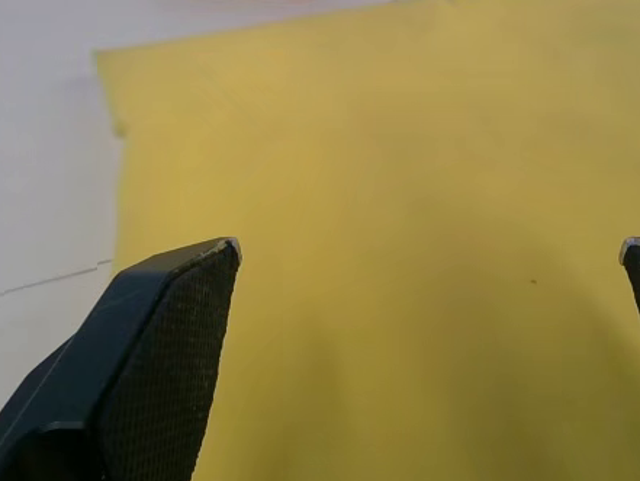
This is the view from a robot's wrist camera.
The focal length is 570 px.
### Compute the norm of the vector from the spot at (x=180, y=461) to the spot at (x=137, y=385). Give it in centimeters. Say it as you would aloud.
Two centimetres.

### Give me the range from the camera to the spot at (x=398, y=449). Give it in centimeters. Say it as you would aloud.
Twelve centimetres.

### Of the spot at (x=180, y=461) and the spot at (x=353, y=478), which has the smaller depth?
The spot at (x=180, y=461).

### What is the distance between the spot at (x=353, y=478) and the spot at (x=195, y=284), measured point to point (centimeters)? Say it as you would aloud.
Six centimetres.

